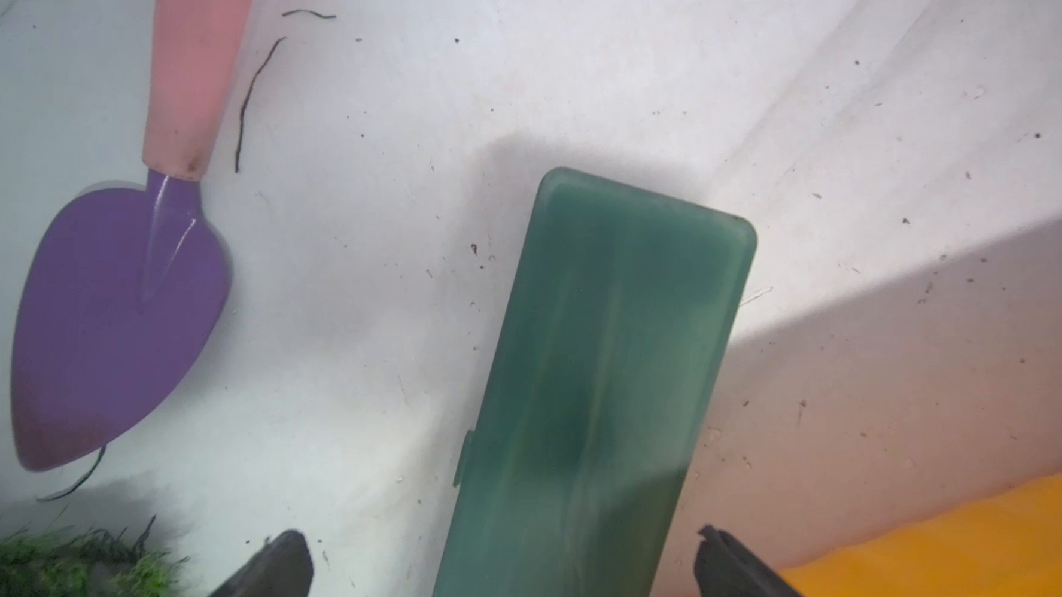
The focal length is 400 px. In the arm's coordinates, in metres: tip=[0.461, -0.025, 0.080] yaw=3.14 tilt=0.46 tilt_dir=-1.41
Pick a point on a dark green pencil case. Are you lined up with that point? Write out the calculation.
Dark green pencil case: at (597, 377)
Where the gripper would land: (519, 492)
Gap right in the picture ≈ 0.024 m
Gap up in the picture ≈ 0.035 m
Picture right, in the arm's axes = (cos(yaw), sin(yaw)) = (cos(3.14), sin(3.14)) = (-1.000, 0.002)
Picture up, in the arm's axes = (-sin(yaw), cos(yaw)) = (-0.002, -1.000)
Move = gap right × picture right + gap up × picture up = 0.024 × (-1.000, 0.002) + 0.035 × (-0.002, -1.000) = (-0.024, -0.035) m
Goal = tip + move = (0.461, -0.025) + (-0.024, -0.035) = (0.437, -0.060) m
Distance to move = √((-0.024)² + (-0.035)²) = 0.042 m
Lined up (within 0.02 m)? 0.042 ≥ 0.02, so no
